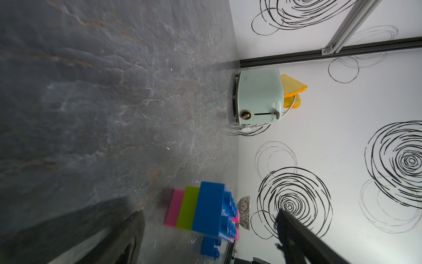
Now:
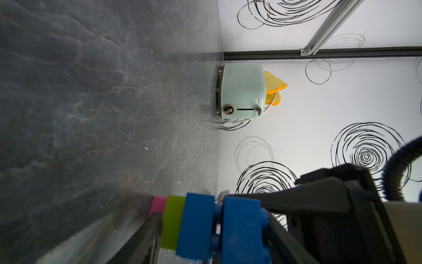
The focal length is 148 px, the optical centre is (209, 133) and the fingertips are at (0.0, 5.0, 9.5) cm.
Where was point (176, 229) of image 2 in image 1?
[192, 214]
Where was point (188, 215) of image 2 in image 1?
[200, 200]
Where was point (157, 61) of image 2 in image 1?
[176, 77]
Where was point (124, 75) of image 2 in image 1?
[150, 90]
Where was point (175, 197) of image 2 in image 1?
[191, 187]
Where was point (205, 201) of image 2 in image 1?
[217, 189]
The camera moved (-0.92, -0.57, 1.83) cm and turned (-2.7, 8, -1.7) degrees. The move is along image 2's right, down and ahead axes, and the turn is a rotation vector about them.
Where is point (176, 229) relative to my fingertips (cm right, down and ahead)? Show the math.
In image 1: (192, 214)
Lens distortion: small
Corrected for the turn = (192, 214) rotated by (2.7, -8, 1.7) degrees = (169, 206)
Parallax in y = 206 - 229 = -23 px
Pixels from centre = 206 - 133 = 73 px
Depth = (focal length * move down - pixels from centre * move ahead) / parallax = (148 * (-0.57) - 73 * 1.83) / (-23) = (-84.36 - 133.59) / (-23) = -217.95 / (-23) = 9.5 cm
Right of the camera ≈ -2.1 cm
Down from the camera ≈ 5.8 cm
From the fingertips = (right, down, depth) - fingertips = (-2.1, 5.8, 9.5) - (0.0, 5.0, 9.5) = (-2.1, 0.8, 0.0) cm
Between the fingers? maybe
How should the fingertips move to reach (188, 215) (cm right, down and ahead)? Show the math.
In image 1: (200, 200)
Lens distortion: small
Corrected for the turn = (200, 200) rotated by (2.7, -8, 1.7) degrees = (177, 192)
Parallax in y = 192 - 215 = -23 px
Pixels from centre = 192 - 133 = 59 px
Depth = (focal length * move down - pixels from centre * move ahead) / parallax = (148 * (-0.57) - 59 * 1.83) / (-23) = (-84.36 - 107.97) / (-23) = -192.33 / (-23) = 8.4 cm
Right of the camera ≈ -1.2 cm
Down from the camera ≈ 4.3 cm
From the fingertips = (right, down, depth) - fingertips = (-1.2, 4.3, 8.4) - (0.0, 5.0, 9.5) = (-1.2, -0.7, -1.1) cm
Between the fingers? maybe
